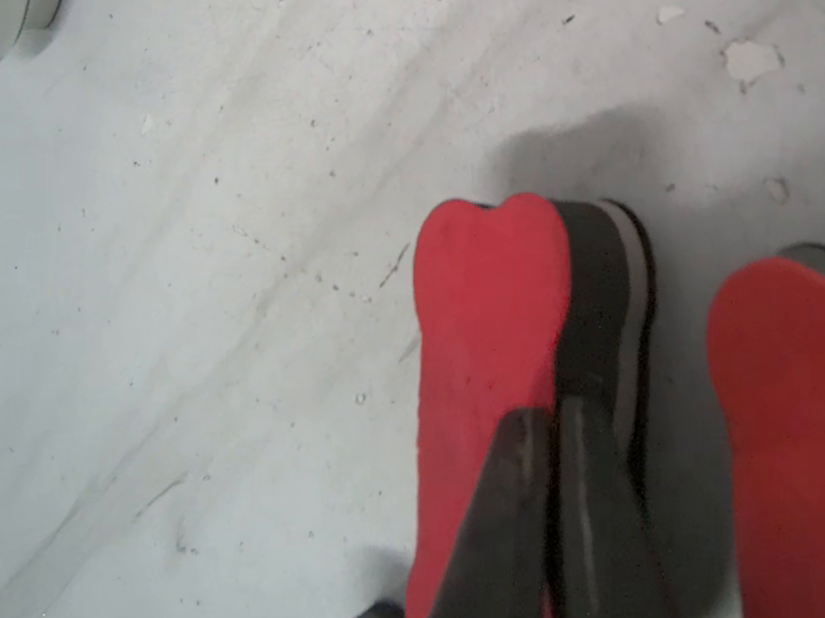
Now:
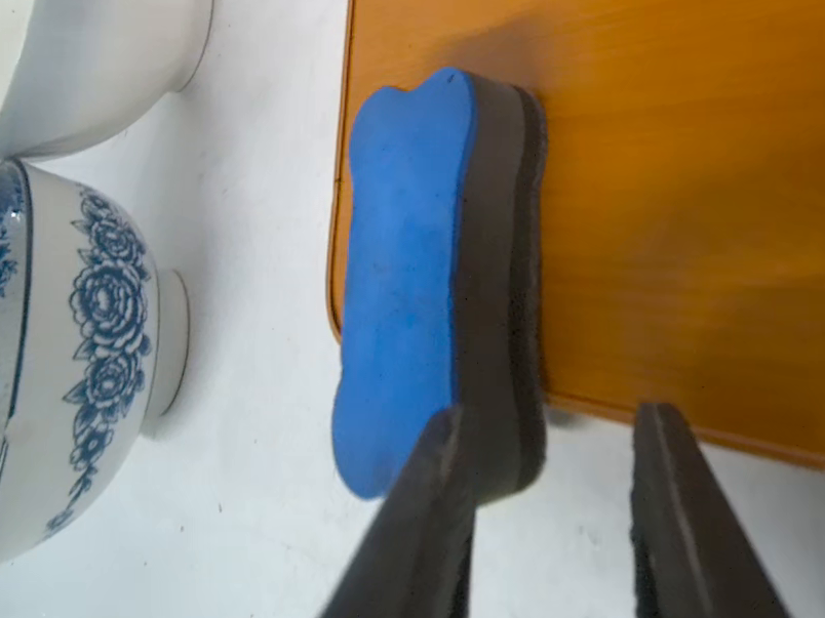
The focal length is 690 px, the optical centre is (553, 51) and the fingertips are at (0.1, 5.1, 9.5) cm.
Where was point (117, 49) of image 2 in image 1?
out of view
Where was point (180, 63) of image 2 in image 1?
out of view
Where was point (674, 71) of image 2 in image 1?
out of view
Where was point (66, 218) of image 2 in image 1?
out of view
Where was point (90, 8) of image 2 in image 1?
out of view
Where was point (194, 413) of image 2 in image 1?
[69, 16]
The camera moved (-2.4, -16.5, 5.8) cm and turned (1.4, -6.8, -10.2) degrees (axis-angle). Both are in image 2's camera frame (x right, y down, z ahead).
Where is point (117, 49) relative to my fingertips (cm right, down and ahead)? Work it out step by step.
In image 1: out of view, so can't triangulate
Depth by eye ≈ 24.5 cm
Right of the camera = (x - centre x) · depth / focal length = (117 - 553) · 24.5 / 690 = -15.5 cm
Down from the camera = (y - centre y) · depth / focal length = (49 - 51) · 24.5 / 690 = -0.1 cm
Offset = (right, down, depth) - fingertips = (-15.5, -0.1, 24.5) - (0.1, 5.1, 9.5) = (-15.6, -5.2, 15.0) cm
Would the fingertips close on that exact spot? no
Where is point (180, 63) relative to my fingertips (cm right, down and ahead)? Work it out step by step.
In image 1: out of view, so can't triangulate
Depth by eye ≈ 27.5 cm
Right of the camera = (x - centre x) · depth / focal length = (180 - 553) · 27.5 / 690 = -14.9 cm
Down from the camera = (y - centre y) · depth / focal length = (63 - 51) · 27.5 / 690 = 0.5 cm
Offset = (right, down, depth) - fingertips = (-14.9, 0.5, 27.5) - (0.1, 5.1, 9.5) = (-15.0, -4.6, 18.0) cm
Would the fingertips close on that exact spot? no
